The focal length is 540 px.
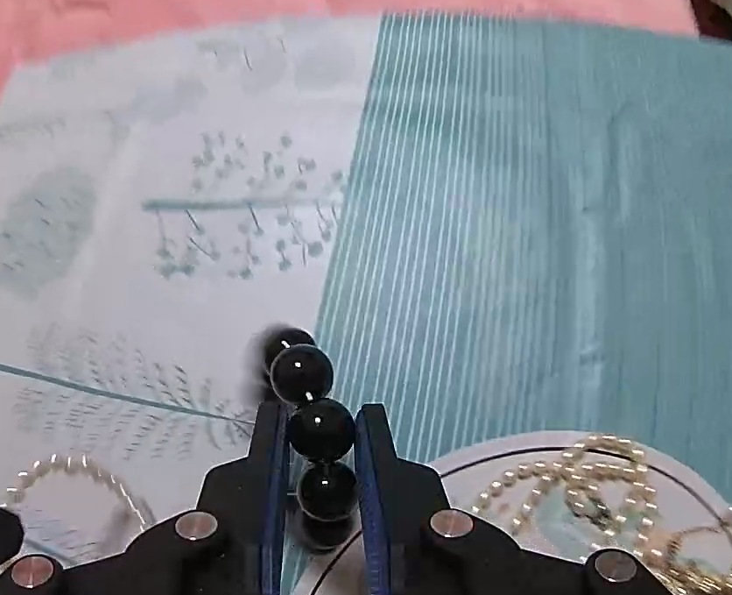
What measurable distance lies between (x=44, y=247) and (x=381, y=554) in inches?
9.85

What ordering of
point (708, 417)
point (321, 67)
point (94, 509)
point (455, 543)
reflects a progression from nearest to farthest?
point (455, 543) < point (708, 417) < point (94, 509) < point (321, 67)

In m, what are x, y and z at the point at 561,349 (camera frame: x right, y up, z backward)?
(0.074, -0.019, -0.192)

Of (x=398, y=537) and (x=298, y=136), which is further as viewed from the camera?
(x=298, y=136)

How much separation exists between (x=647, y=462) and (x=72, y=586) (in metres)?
0.183

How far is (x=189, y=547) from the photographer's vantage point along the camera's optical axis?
7.4 cm

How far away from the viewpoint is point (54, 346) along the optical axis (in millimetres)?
224

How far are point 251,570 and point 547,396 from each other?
0.460 feet

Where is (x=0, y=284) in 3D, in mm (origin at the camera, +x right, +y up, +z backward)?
(-199, 7, -244)

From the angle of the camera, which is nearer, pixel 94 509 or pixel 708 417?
pixel 708 417

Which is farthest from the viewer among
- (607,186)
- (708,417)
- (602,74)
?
(602,74)

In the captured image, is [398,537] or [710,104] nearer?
[398,537]

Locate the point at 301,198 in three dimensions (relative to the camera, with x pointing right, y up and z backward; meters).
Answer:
(-0.028, 0.043, -0.232)

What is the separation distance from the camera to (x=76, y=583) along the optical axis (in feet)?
0.218

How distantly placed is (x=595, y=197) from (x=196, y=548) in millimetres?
203

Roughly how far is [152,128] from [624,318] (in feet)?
0.815

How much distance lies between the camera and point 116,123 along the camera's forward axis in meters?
0.273

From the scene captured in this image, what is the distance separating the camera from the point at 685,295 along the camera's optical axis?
19.1cm

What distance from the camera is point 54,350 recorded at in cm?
22.4

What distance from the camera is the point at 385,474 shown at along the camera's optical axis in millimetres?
98

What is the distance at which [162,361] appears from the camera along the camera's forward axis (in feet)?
0.700

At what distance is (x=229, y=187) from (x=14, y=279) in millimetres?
131

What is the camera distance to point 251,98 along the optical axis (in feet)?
0.854
